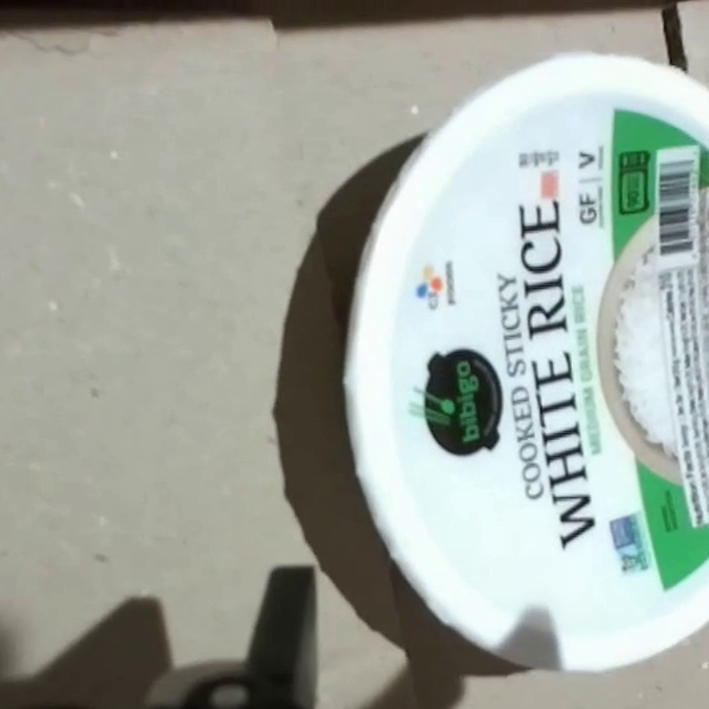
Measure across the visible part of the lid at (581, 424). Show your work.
Physical span ≈ 13.6 cm
Endpoints: (555, 668), (622, 58)
Apparent span = sqrt((622 - 555)^2 + (668 - 58)^2) = 614 px
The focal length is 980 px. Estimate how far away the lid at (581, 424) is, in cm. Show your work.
Depth = focal length * physical span / apparent span = 980 * 13.6 / 614 = 21.7 cm
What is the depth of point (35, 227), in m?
0.19
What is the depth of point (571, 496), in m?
0.23
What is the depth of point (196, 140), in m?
0.20
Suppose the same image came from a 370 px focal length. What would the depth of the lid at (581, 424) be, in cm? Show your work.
Depth = focal length * physical span / apparent span = 370 * 13.6 / 614 = 8.2 cm
